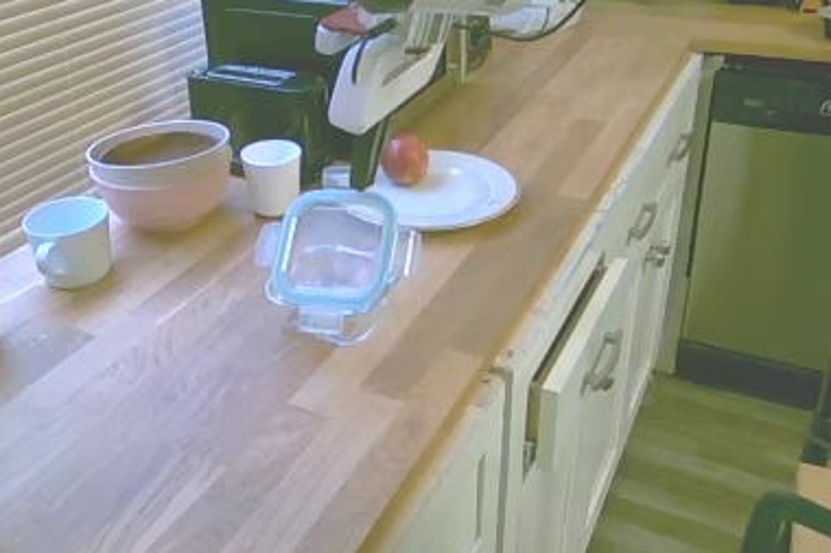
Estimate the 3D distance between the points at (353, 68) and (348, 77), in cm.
1.5
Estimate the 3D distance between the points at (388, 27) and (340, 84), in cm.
7.0
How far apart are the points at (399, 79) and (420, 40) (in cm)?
4.9
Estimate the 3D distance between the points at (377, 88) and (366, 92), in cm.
1.8
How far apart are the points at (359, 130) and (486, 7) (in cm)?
15.9
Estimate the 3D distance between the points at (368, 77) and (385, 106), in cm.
6.7
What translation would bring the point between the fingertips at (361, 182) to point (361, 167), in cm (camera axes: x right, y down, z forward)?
-0.1, -1.5, -2.0
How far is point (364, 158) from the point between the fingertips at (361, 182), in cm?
3.7
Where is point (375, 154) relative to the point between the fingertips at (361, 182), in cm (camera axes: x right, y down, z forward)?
1.1, -2.8, -3.7
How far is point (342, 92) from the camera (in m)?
0.774
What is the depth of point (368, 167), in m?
0.892
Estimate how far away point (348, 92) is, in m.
0.771
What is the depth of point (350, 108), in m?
0.774
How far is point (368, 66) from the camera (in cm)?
76.0
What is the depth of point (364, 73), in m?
0.761
